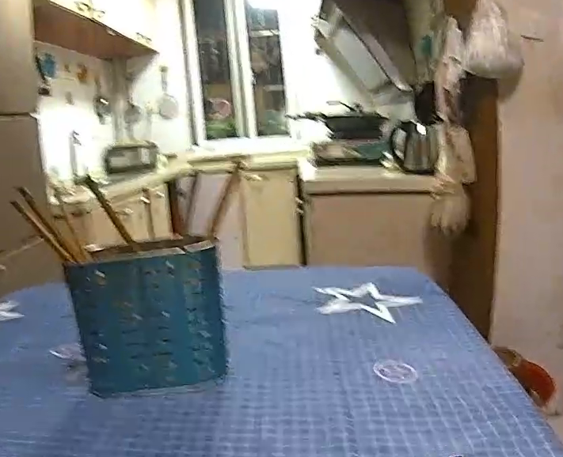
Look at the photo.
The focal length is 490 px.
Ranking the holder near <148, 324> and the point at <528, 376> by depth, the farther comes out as the point at <528, 376>.
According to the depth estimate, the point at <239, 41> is 3.51 metres from the camera.
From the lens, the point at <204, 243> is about 0.46 metres away.
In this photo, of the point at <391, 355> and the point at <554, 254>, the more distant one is the point at <554, 254>.
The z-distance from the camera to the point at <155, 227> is 2.54 metres.
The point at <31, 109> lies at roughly 1.22 metres from the camera.
